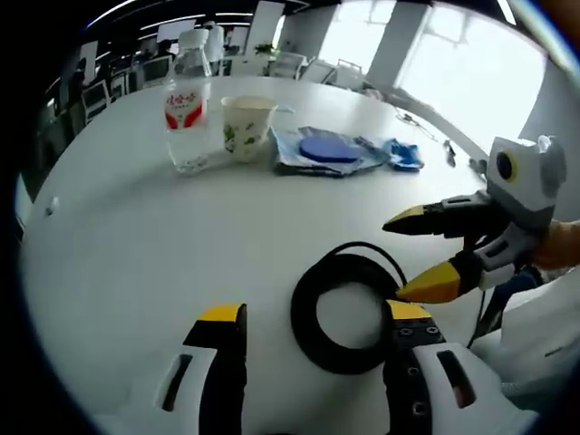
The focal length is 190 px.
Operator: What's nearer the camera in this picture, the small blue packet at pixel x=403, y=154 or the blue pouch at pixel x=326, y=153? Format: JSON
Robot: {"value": "blue pouch"}
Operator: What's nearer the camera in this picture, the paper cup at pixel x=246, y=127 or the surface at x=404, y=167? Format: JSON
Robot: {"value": "paper cup at pixel x=246, y=127"}
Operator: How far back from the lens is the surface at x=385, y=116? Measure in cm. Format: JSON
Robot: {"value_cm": 72.4}
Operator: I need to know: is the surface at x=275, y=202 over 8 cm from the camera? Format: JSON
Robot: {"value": true}
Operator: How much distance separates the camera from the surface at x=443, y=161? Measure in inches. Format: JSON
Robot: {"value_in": 22.4}
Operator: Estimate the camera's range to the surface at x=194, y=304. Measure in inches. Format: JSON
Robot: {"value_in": 4.8}
